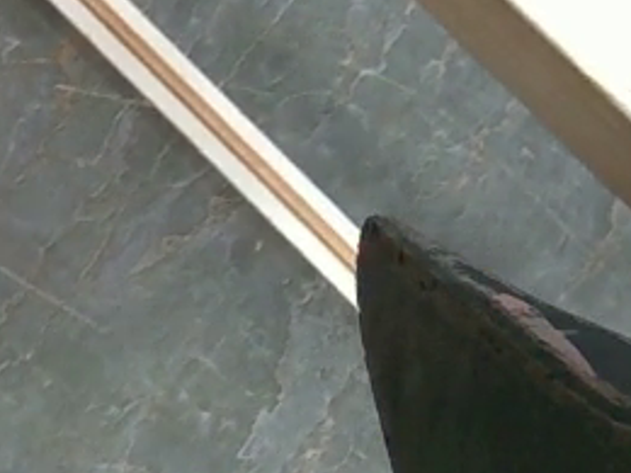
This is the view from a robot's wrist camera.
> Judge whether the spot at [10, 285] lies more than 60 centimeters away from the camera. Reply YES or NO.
NO
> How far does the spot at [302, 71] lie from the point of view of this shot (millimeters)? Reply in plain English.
The spot at [302, 71] lies at roughly 425 millimeters from the camera.
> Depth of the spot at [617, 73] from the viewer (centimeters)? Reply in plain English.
In camera coordinates, the spot at [617, 73] has a depth of 11.8 centimeters.
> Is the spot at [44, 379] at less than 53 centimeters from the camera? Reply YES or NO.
YES
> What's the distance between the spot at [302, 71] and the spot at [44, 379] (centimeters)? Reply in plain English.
The spot at [44, 379] lies at a distance from the spot at [302, 71] of about 15.8 centimeters.
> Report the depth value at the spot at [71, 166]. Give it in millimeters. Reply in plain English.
The spot at [71, 166] lies at roughly 386 millimeters from the camera.
